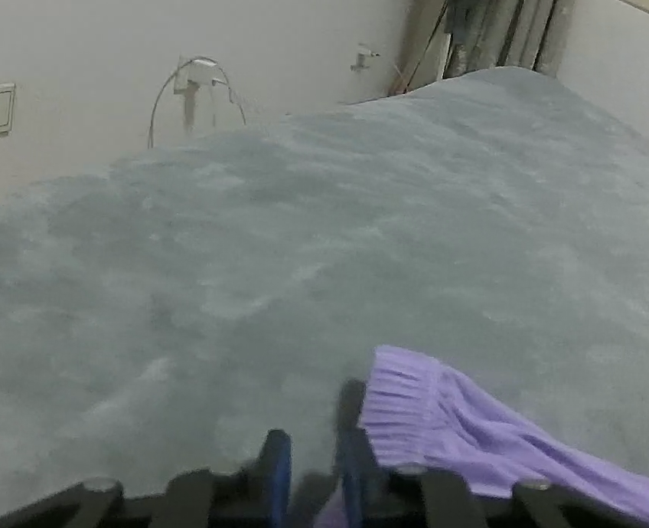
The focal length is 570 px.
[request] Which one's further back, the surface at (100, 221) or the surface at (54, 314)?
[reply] The surface at (100, 221).
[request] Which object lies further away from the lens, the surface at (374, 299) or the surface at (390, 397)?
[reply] The surface at (374, 299).
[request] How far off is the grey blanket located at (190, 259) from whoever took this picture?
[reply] Approx. 0.24 m.
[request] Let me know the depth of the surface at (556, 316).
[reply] Approx. 0.30 m.
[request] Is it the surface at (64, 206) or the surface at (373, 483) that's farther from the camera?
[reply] The surface at (64, 206).
